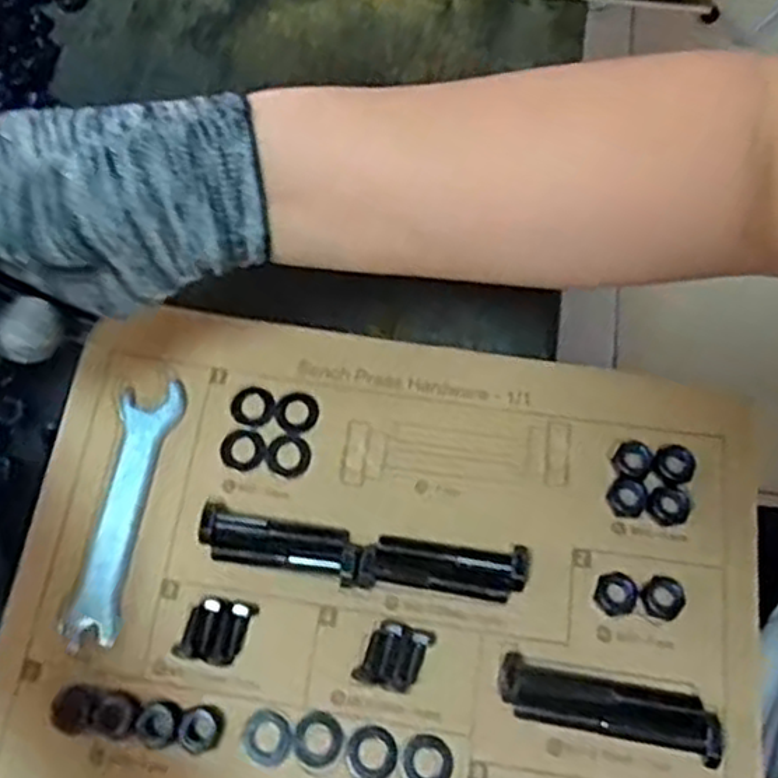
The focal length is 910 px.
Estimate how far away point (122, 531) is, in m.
0.390
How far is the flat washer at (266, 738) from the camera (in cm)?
35.3
